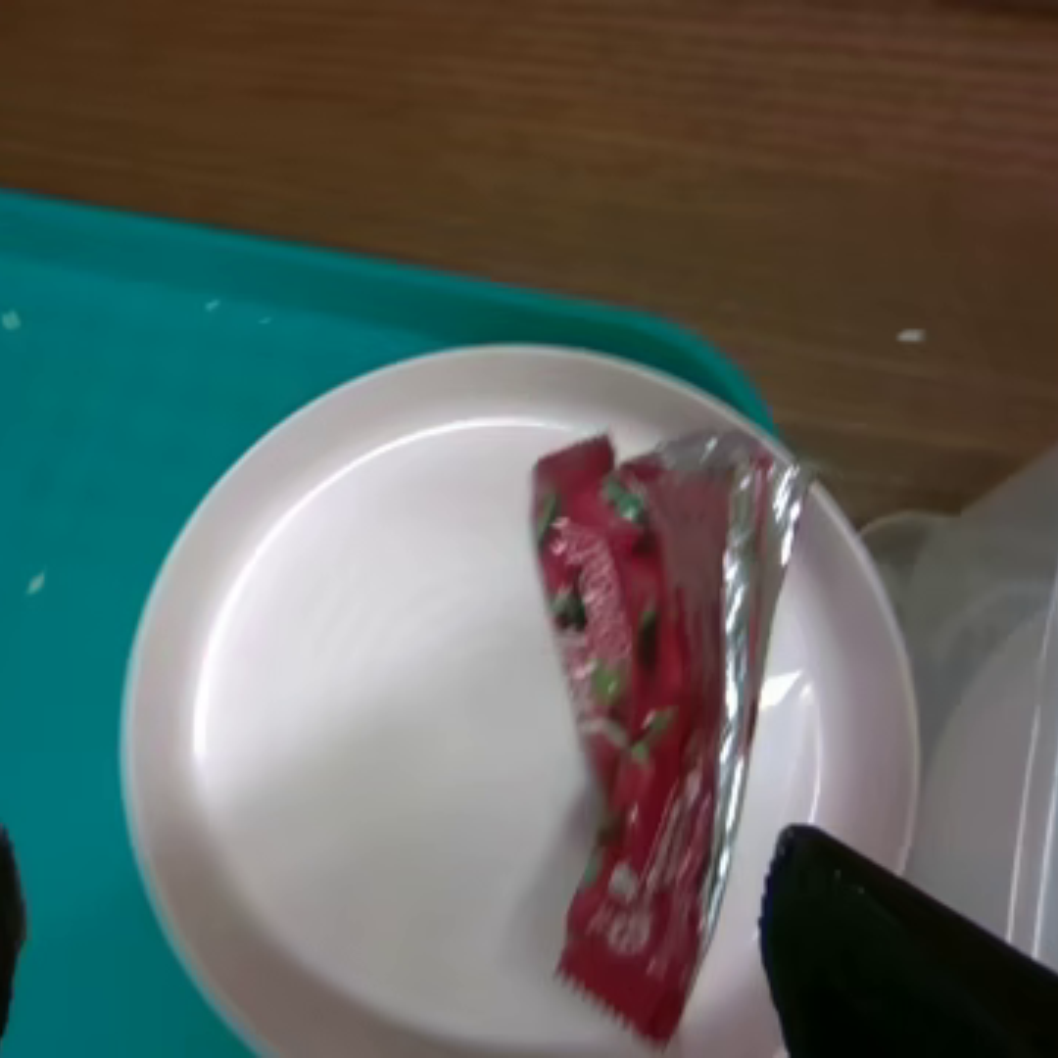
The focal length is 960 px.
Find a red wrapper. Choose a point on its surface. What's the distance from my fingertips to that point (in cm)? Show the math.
Where the fingertips would meet: at (386, 875), depth ≈ 9.5 cm
Red wrapper: at (668, 527), depth ≈ 23.5 cm
Forward = object depth − fingertip depth = 23.5 − 9.5 = 14.0 cm
Right of the fingertips ≈ 6.9 cm
Down from the fingertips ≈ -3.4 cm
Distance = √(forward² + right² + down²) = √(14.0² + 6.9² + (-3.4)²) = 16.0 cm
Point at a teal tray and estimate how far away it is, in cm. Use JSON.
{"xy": [119, 339], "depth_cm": 29.2}
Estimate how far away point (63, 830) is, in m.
0.257
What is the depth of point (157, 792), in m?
0.237
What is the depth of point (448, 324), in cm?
28.0
